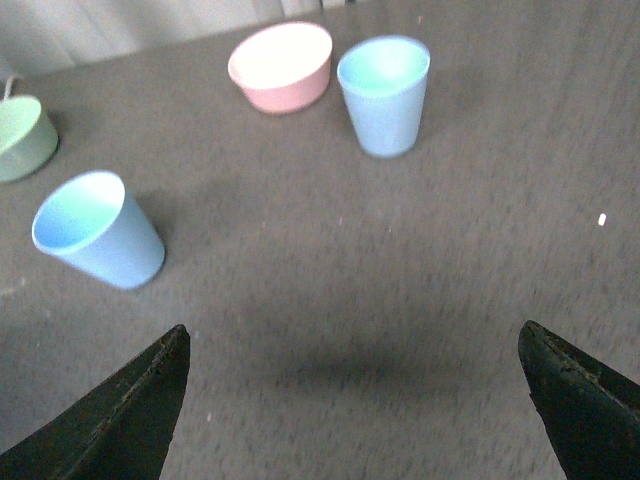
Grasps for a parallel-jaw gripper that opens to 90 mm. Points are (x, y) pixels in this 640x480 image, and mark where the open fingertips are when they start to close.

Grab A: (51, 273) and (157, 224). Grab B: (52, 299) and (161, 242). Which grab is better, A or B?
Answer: A

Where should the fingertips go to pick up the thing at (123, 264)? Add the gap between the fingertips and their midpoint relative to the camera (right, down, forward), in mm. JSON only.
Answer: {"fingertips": [[56, 273], [145, 196]], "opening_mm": 90, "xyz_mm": [-177, -10, 322]}

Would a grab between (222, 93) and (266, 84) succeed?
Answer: Yes

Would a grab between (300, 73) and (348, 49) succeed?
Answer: Yes

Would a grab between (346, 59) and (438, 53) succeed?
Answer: No

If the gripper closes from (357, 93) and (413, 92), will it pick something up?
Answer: No

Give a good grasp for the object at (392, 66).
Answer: [[334, 99], [437, 85]]

